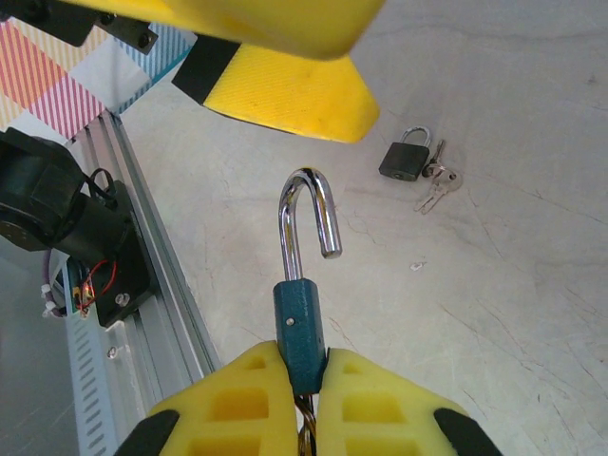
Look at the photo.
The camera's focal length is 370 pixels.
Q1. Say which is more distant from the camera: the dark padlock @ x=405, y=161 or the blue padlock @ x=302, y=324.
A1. the dark padlock

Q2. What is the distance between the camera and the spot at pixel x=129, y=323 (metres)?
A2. about 0.359 metres

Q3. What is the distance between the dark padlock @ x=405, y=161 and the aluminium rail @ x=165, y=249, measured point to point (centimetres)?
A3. about 25.2 centimetres

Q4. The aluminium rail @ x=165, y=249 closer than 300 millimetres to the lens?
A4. no

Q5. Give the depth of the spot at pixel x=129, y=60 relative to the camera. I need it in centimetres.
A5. about 59.8 centimetres

